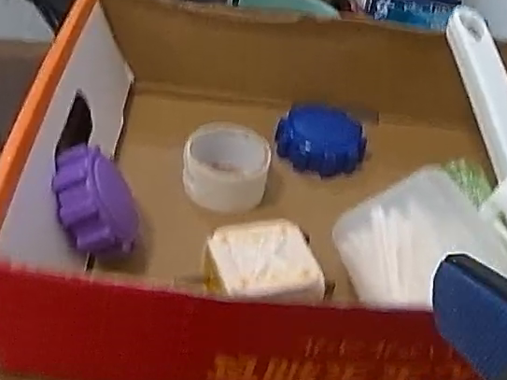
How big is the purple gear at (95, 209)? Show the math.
Real size ~ 5.3 cm
Edges: (69, 147), (116, 257)
Size in pixels = sqrt((116 - 69)**2 + (257 - 147)**2) = 120 px
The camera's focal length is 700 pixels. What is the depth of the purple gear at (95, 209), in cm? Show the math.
Depth = focal length * real size / size in pixels = 700 * 5.3 / 120 = 30.9 cm
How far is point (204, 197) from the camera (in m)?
0.36
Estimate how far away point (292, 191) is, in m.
0.38
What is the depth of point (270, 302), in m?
0.22
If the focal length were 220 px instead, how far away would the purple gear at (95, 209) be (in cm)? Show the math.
Depth = focal length * real size / size in pixels = 220 * 5.3 / 120 = 9.7 cm
